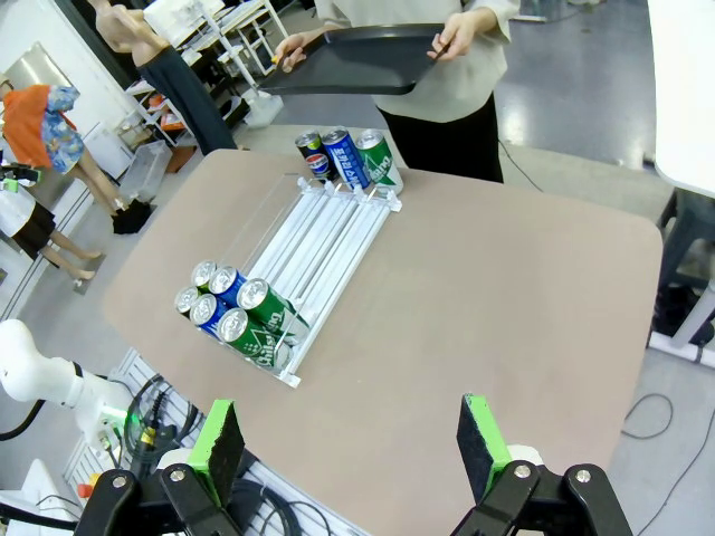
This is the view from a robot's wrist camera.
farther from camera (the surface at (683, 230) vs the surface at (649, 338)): The surface at (649, 338).
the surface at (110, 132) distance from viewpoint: 348 centimeters.
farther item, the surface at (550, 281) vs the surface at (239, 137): The surface at (239, 137).
